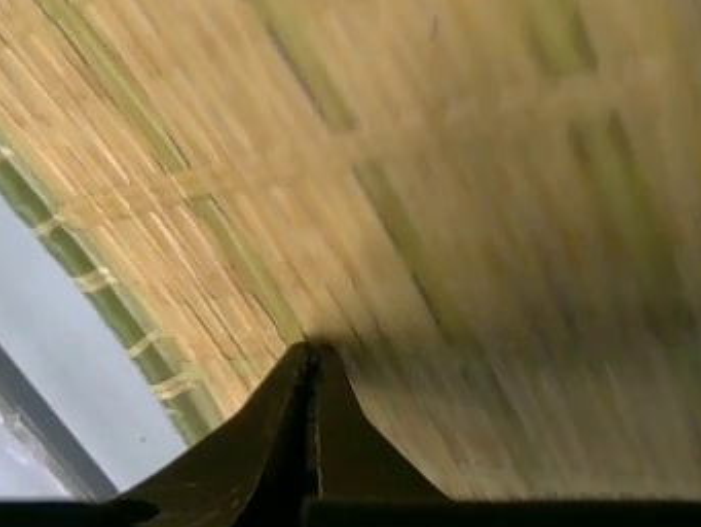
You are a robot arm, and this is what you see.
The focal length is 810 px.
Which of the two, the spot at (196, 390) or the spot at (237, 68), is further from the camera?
spot at (196, 390)
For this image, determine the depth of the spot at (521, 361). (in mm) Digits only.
125
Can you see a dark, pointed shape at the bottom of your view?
Yes, a dark pointed shape rises from the bottom edge.
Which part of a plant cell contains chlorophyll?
The chloroplasts
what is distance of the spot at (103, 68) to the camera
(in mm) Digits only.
128
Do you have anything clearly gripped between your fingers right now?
No, nothing clearly visible
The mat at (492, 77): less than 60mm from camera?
No
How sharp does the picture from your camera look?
Somewhat blurry, especially on the right
